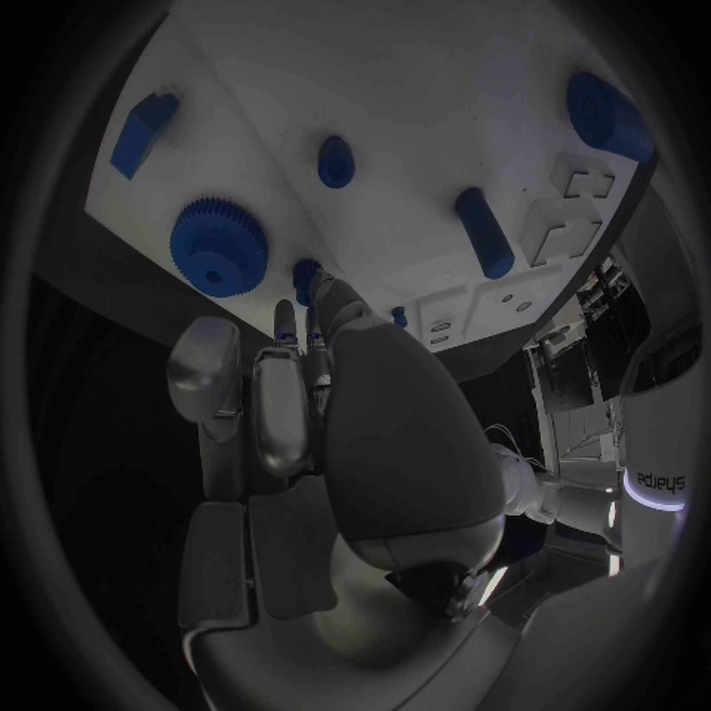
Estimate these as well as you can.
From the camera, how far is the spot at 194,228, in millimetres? Around 78 millimetres.
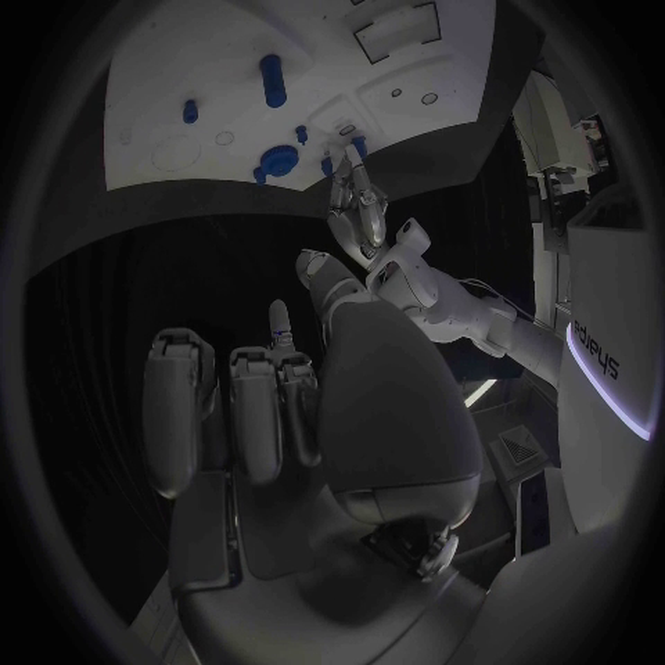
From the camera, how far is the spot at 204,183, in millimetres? Around 229 millimetres.
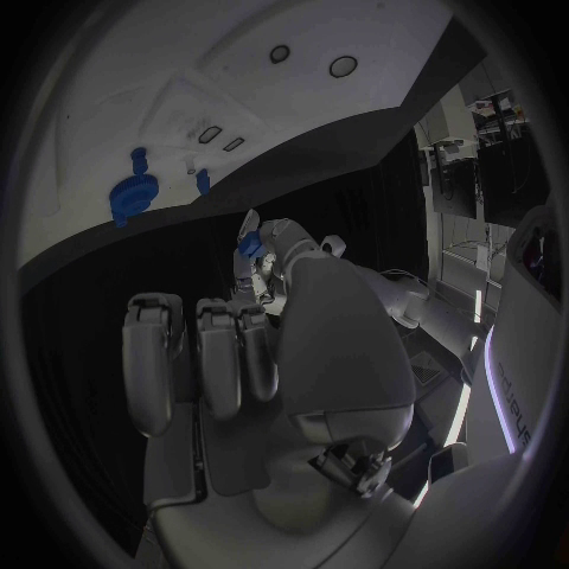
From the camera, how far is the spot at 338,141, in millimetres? Around 232 millimetres.
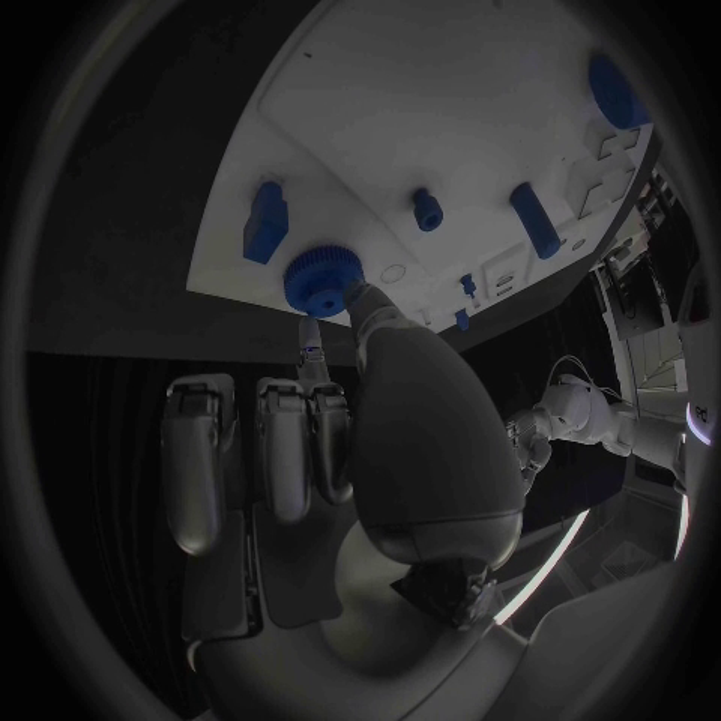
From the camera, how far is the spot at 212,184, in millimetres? Around 71 millimetres.
